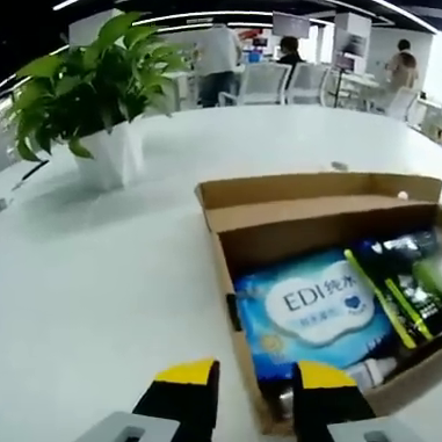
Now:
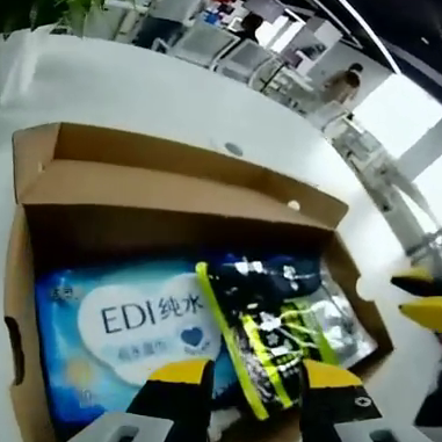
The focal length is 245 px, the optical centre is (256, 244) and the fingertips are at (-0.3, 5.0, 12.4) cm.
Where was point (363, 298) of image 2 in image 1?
out of view
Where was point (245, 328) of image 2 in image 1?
[390, 289]
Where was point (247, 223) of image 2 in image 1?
[373, 214]
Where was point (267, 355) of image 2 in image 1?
[409, 304]
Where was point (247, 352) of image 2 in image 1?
[394, 304]
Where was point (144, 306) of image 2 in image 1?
[314, 288]
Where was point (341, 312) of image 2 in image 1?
out of view
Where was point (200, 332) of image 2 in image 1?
[357, 299]
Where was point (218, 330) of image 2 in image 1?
[371, 294]
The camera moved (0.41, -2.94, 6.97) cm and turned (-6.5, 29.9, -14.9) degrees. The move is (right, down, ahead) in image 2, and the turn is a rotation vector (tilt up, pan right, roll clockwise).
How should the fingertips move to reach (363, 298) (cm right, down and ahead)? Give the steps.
Match in image 1: out of view, so can't triangulate
Estimated depth ≈ 24.5 cm
Right of the camera ≈ 11.7 cm
Down from the camera ≈ 5.9 cm
From the fingertips = (right, down, depth) − fingertips = (11.7, 5.9, 24.5) − (-0.3, 5.0, 12.4) = (12.0, 0.9, 12.1) cm
Would the fingertips close on that exact spot? no
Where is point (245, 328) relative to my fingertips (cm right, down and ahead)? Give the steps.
Match in image 1: (390, 289)
Lens distortion: too large to triangulate
Estimated depth ≈ 16.4 cm
Right of the camera ≈ -0.7 cm
Down from the camera ≈ 5.9 cm
From the fingertips = (right, down, depth) − fingertips = (-0.7, 5.9, 16.4) − (-0.3, 5.0, 12.4) = (-0.4, 0.9, 4.0) cm
Would the fingertips close on that exact spot? no
